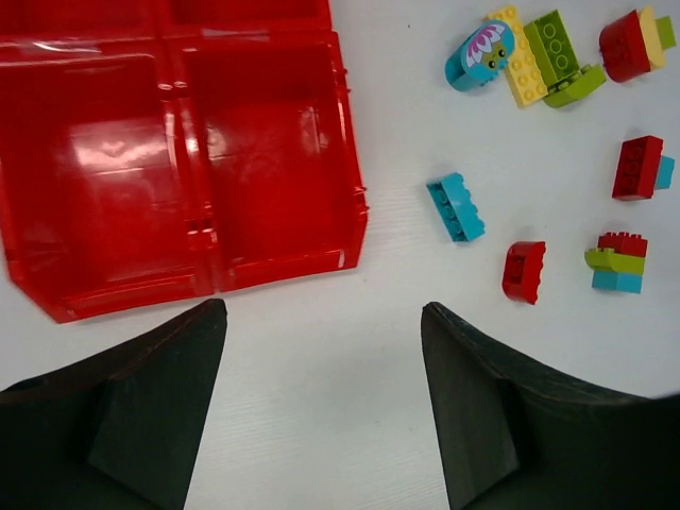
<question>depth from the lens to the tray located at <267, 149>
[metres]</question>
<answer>0.36</answer>
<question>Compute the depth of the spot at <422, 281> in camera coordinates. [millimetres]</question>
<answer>405</answer>
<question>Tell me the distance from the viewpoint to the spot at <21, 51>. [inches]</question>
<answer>10</answer>
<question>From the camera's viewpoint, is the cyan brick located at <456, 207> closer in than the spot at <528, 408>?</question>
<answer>No.</answer>
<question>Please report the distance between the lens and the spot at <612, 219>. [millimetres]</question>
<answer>452</answer>
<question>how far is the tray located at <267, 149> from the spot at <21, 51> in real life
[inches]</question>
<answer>7</answer>
